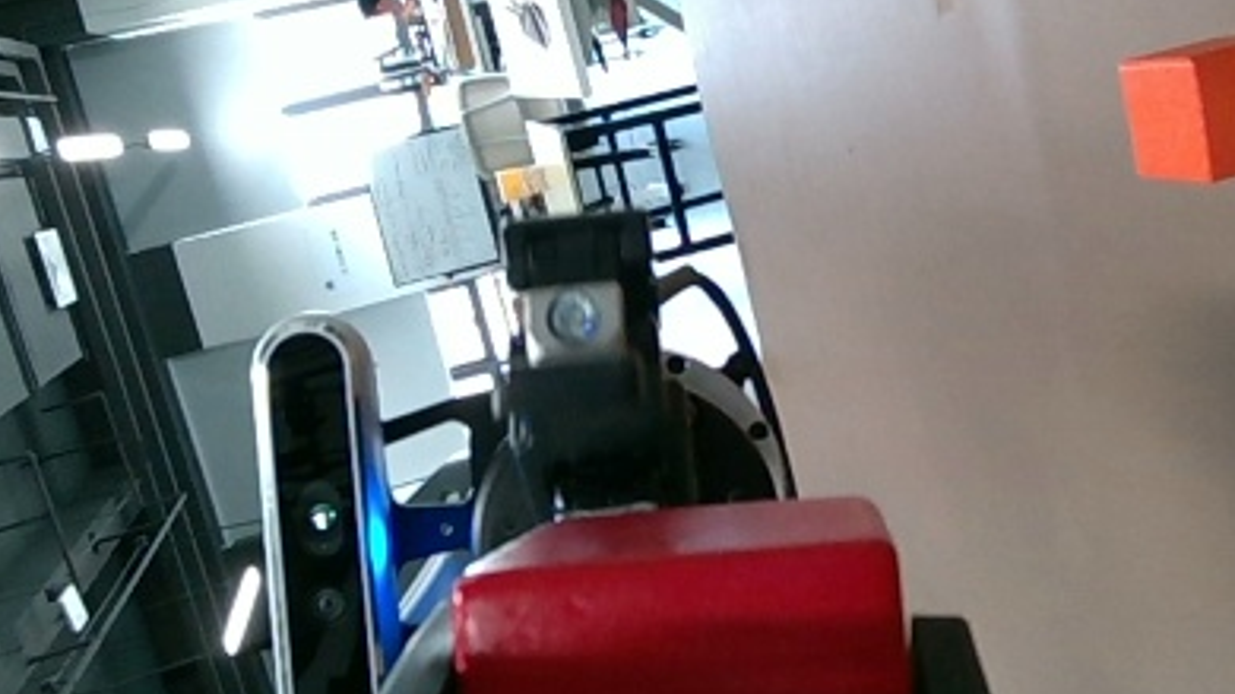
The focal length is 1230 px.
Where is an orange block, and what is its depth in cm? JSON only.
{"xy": [1217, 106], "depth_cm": 46.1}
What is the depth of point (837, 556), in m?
0.146
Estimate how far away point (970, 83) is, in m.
0.751
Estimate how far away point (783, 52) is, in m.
1.095
